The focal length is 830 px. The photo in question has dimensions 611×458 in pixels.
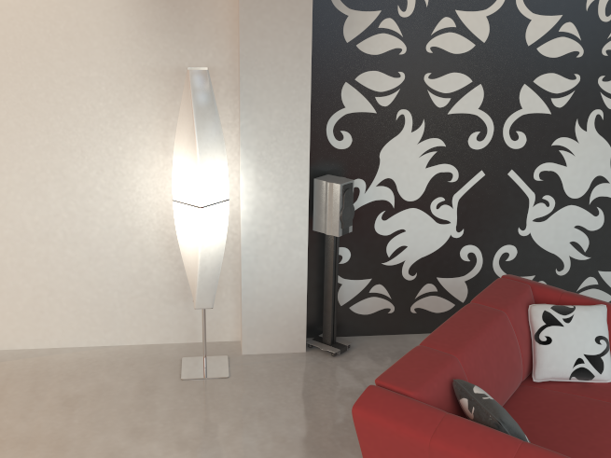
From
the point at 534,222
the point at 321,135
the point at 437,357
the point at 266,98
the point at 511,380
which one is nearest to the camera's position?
the point at 437,357

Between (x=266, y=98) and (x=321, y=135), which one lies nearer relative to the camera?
(x=266, y=98)

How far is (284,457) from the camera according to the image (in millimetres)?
4098

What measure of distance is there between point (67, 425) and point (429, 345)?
1.99 metres

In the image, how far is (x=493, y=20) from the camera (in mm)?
4900

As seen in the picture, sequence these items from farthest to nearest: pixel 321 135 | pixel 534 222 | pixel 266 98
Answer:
pixel 534 222 > pixel 321 135 > pixel 266 98

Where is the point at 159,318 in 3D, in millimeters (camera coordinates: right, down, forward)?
(-916, 565, 5243)

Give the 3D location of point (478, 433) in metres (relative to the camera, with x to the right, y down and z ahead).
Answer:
(0.64, 0.76, 3.04)

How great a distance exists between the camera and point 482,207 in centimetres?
526

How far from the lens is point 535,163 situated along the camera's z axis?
17.1 ft

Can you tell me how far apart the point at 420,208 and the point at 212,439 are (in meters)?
1.96

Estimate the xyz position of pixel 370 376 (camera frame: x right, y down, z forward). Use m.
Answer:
(0.39, 0.88, 4.91)

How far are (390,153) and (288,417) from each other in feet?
5.64

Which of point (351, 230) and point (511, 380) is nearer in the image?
point (511, 380)

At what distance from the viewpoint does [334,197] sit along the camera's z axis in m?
4.86

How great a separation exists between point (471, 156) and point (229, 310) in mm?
1812

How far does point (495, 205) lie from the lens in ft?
17.3

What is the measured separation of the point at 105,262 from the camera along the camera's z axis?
16.7 feet

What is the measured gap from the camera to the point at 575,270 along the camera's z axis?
5.48 metres

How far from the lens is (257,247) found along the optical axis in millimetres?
4960

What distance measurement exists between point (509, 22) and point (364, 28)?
0.88m

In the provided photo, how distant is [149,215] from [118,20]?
1.14 m
